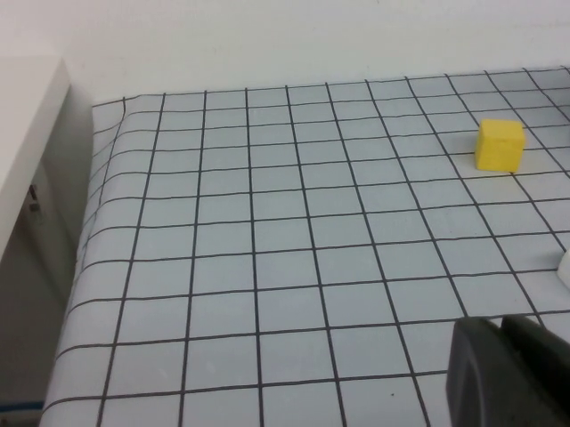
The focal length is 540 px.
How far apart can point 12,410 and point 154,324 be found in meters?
0.858

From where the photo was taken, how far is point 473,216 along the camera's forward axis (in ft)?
1.640

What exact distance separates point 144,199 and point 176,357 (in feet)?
0.649

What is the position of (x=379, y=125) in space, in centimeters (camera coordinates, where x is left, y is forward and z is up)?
(-10.8, 63.4, 11.0)

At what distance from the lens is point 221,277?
44.7 centimetres

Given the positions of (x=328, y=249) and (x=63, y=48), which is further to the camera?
(x=63, y=48)

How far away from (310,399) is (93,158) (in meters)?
0.402

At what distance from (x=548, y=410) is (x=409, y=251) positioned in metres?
0.394

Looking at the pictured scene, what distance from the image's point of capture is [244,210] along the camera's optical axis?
1.692ft

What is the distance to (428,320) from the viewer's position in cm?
40.7

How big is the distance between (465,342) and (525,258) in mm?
387

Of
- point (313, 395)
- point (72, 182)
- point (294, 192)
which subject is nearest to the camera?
point (313, 395)

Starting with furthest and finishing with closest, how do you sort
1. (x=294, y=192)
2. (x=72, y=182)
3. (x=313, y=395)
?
(x=72, y=182) → (x=294, y=192) → (x=313, y=395)

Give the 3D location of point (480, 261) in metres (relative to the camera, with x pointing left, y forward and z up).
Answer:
(-0.161, 0.454, -0.035)

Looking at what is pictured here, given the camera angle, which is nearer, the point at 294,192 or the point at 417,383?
the point at 417,383

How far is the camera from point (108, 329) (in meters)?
0.407

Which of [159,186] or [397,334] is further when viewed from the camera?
[159,186]

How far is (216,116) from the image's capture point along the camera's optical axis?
2.170ft

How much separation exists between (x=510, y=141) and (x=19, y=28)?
1.845 ft

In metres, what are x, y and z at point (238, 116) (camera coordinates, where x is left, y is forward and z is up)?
(0.060, 0.660, 0.125)

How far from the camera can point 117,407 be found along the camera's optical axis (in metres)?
0.357

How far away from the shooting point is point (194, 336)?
40.0 cm

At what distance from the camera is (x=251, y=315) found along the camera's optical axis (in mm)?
415
